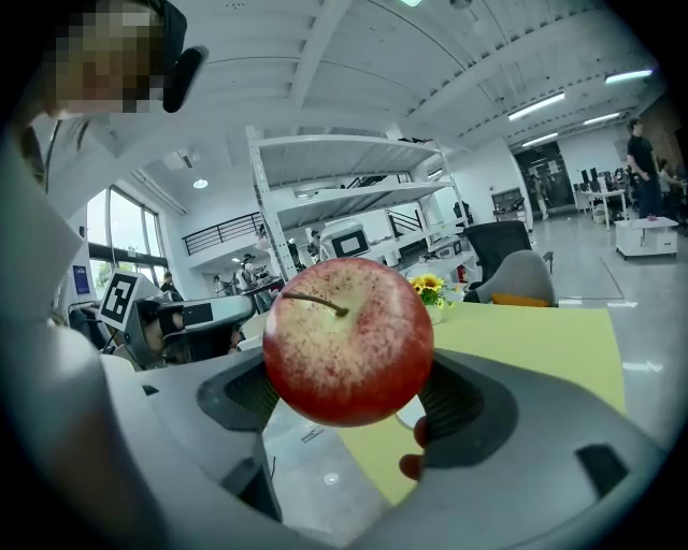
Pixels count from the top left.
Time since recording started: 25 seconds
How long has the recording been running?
The recording has been running for 25 seconds.
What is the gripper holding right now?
A red apple
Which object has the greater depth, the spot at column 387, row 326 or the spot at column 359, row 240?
the spot at column 359, row 240
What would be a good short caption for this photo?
Gripper at work in a bright workshop
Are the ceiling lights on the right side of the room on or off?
The ceiling lights on the right are on.
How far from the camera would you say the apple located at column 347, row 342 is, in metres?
0.059 meters
